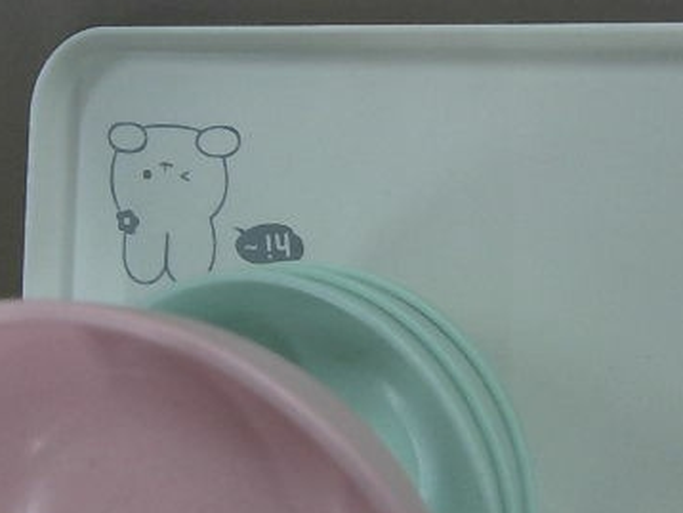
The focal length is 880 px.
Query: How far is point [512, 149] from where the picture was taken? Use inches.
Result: Approximately 11.4 in.
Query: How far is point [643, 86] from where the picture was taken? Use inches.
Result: Approximately 10.7 in.
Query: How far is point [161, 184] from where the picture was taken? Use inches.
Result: Approximately 13.6 in.
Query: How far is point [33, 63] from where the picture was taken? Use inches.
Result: Approximately 14.5 in.
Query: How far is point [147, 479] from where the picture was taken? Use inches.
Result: Approximately 8.7 in.
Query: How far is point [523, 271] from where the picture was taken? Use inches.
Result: Approximately 11.5 in.
